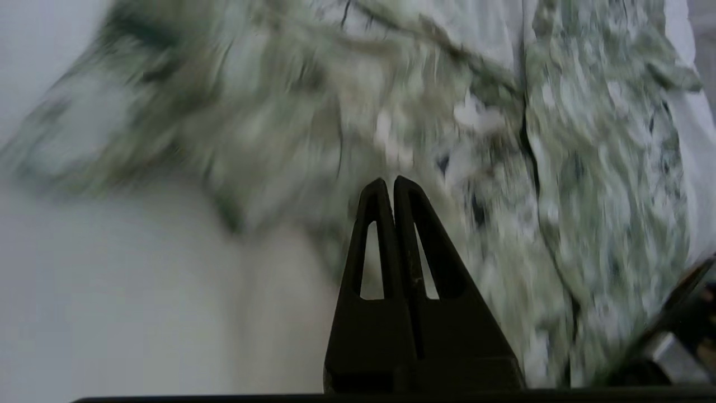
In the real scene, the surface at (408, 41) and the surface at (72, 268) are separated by 26.0 cm, point to point.
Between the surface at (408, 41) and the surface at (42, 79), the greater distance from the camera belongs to the surface at (408, 41).
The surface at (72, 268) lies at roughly 17.7 cm from the camera.
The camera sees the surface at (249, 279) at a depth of 21.6 cm.
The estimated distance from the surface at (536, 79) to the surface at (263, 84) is 26.1 cm.
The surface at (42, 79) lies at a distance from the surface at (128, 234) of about 9.3 cm.
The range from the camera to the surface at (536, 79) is 33.6 cm.
